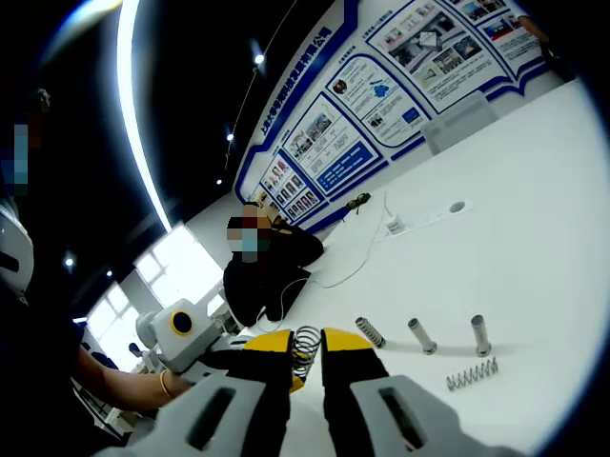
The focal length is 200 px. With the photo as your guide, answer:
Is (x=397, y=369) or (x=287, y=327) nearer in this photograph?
(x=397, y=369)

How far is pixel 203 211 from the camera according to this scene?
451.8 cm

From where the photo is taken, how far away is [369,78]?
60.07 inches

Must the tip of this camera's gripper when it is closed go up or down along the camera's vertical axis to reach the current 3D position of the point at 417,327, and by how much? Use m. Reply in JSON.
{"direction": "down", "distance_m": 0.027}

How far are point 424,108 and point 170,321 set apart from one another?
7.309ft

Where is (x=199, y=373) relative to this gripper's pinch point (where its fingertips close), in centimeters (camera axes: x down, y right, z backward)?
(6.9, -10.6, -0.9)

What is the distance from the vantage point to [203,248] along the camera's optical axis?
170.35 inches

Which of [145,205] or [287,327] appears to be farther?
[145,205]

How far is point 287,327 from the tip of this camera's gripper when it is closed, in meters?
0.399

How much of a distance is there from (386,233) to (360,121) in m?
1.956

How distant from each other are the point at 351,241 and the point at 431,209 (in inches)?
12.73

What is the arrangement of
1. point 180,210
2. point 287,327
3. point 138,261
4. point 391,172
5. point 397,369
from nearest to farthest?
point 397,369 → point 287,327 → point 391,172 → point 138,261 → point 180,210

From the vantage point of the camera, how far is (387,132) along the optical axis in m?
1.865

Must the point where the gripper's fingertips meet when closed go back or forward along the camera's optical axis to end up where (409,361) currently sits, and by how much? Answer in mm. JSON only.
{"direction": "forward", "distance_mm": 51}

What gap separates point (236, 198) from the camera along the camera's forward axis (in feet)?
16.434

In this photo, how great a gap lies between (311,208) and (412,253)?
3209mm

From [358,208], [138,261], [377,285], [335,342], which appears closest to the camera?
[335,342]

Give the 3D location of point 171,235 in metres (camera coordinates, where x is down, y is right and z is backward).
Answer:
(0.003, -3.277, -3.986)

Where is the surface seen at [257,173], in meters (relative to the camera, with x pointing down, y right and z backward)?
(-1.227, -1.001, -3.762)

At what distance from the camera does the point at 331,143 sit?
2.394 metres

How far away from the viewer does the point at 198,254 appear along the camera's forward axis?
13.909ft

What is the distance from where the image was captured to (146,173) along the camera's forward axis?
5.873 ft

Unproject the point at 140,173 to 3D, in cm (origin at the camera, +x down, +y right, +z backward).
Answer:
(-74.8, -202.8, -170.4)

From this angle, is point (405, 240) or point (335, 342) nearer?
point (335, 342)

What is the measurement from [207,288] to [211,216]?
1.783 metres

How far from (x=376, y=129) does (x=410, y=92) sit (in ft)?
1.996

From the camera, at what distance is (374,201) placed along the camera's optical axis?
37.39 inches
